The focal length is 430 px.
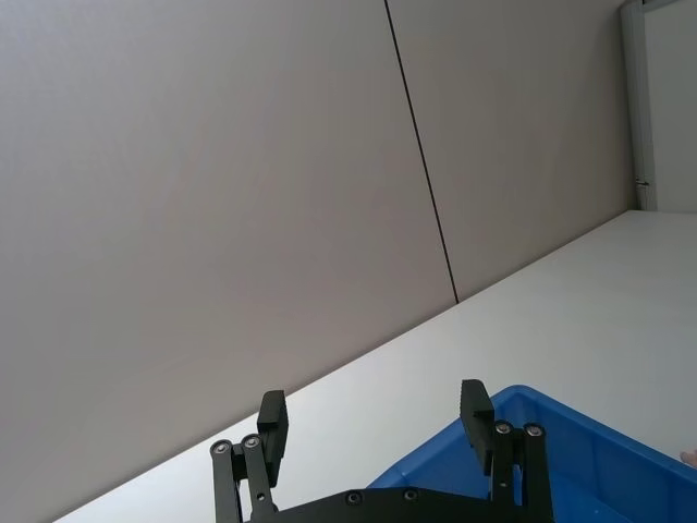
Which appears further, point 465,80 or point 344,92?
point 465,80

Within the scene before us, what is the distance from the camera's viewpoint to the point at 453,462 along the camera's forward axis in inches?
11.87

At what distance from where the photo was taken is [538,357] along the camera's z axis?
478 millimetres

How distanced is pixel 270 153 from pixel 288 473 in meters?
0.340

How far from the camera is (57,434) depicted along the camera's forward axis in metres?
0.426

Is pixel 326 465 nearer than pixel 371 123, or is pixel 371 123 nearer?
pixel 326 465

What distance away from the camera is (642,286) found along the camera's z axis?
1.809ft

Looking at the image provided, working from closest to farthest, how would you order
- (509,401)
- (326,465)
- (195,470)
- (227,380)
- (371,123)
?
(509,401), (326,465), (195,470), (227,380), (371,123)

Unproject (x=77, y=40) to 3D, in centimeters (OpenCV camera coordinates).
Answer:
(-25.8, -20.3, 40.3)

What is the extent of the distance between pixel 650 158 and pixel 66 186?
0.836 meters

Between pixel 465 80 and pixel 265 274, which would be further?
pixel 465 80

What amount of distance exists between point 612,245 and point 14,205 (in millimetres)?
781

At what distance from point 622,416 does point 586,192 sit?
1.524 ft

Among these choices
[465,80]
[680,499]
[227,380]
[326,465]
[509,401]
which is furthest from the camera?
[465,80]

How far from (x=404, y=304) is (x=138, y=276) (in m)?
0.340

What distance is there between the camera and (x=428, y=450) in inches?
11.72

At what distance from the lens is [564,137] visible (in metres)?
0.687

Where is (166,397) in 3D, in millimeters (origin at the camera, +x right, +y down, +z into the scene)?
(-203, 156, 469)

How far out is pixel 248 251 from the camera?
49.7 cm

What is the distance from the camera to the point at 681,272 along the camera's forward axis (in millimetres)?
552

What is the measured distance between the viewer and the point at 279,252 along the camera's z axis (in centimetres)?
51.3

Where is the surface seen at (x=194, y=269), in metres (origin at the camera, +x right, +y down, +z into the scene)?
(-0.171, 0.016, 0.471)

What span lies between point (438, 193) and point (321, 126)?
0.192 meters
